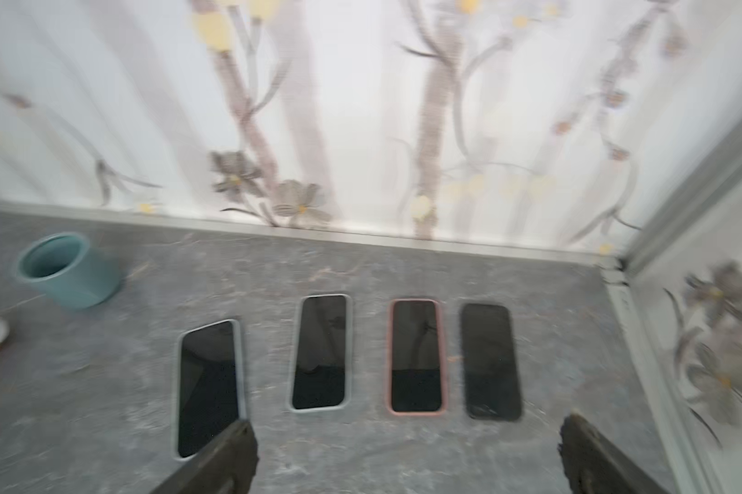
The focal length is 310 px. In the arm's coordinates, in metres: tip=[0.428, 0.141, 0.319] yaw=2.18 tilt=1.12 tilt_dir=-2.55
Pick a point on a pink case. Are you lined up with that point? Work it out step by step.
Pink case: pixel (442, 357)
Where the gripper would land if lowered vertically: (394, 492)
Gap right in the image ≈ 0.065 m
Gap up in the image ≈ 0.142 m
Image right, in the arm's axes = (cos(yaw), sin(yaw)) = (cos(2.18), sin(2.18)) = (-0.572, 0.820)
Image up, in the arm's axes = (-sin(yaw), cos(yaw)) = (-0.820, -0.572)
Move = gap right × image right + gap up × image up = 0.065 × (-0.572, 0.820) + 0.142 × (-0.820, -0.572) = (-0.154, -0.028) m
Target = tip + move = (0.428, 0.141) + (-0.154, -0.028) = (0.274, 0.113) m
Length of the move = √((-0.154)² + (-0.028)²) = 0.157 m
Lined up (within 0.02 m)? 0.157 ≥ 0.02, so no
